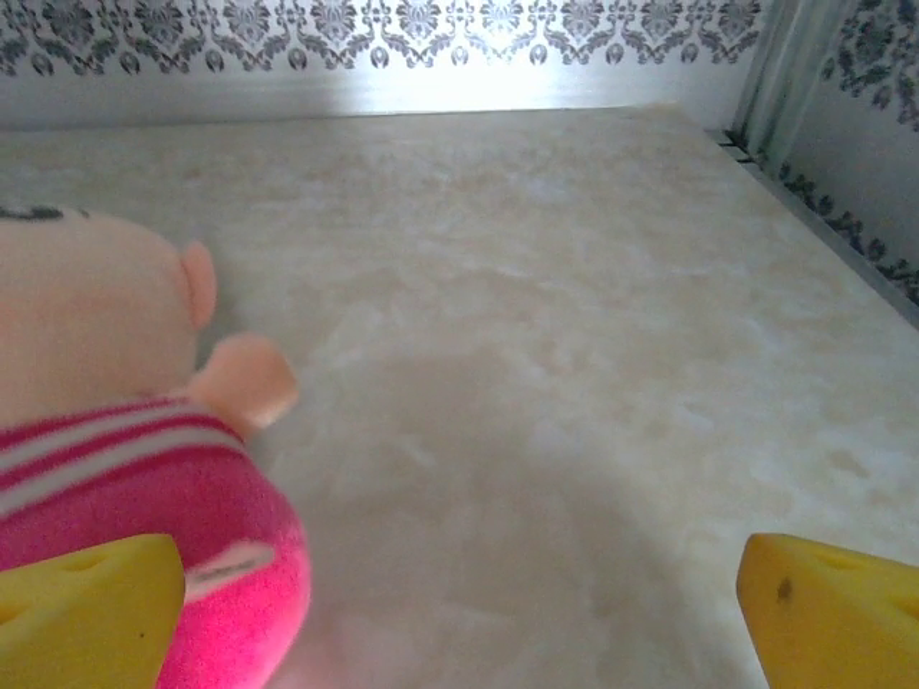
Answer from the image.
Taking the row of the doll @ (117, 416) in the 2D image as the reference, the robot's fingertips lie below it.
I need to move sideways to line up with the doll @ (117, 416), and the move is 8.5 cm to the left.
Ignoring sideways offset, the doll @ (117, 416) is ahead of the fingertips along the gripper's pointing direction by 4.9 cm.
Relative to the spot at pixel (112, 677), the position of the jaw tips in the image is higher.
